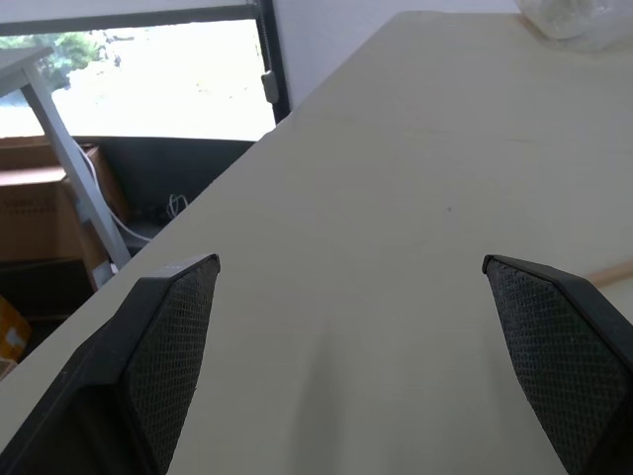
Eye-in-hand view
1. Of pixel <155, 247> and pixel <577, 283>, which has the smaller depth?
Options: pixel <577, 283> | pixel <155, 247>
pixel <577, 283>
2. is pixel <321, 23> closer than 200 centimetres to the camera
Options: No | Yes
Yes
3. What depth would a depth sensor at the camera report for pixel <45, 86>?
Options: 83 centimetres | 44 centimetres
83 centimetres
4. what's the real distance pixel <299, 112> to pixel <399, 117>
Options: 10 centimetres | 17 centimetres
10 centimetres
